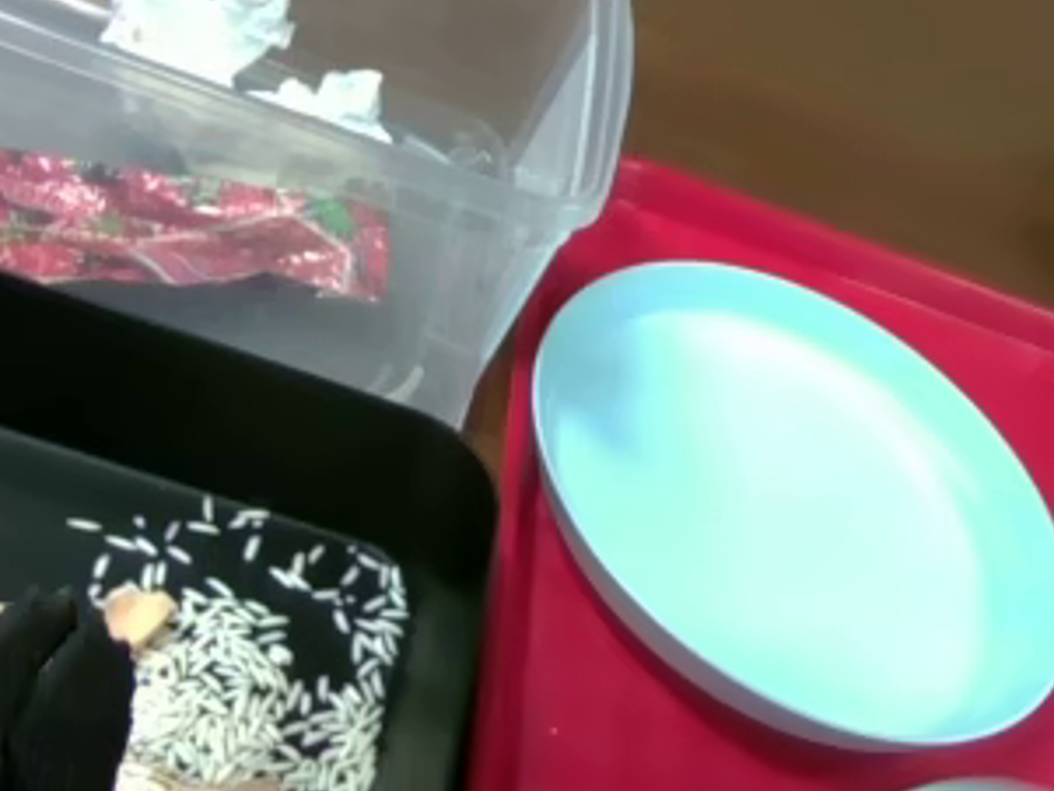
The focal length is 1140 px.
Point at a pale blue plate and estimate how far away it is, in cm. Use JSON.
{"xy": [803, 519], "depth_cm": 36.1}
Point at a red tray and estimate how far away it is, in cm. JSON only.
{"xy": [635, 782], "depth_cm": 26.8}
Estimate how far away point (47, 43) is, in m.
0.22
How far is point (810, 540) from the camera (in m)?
0.36
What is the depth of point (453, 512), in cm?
27.7
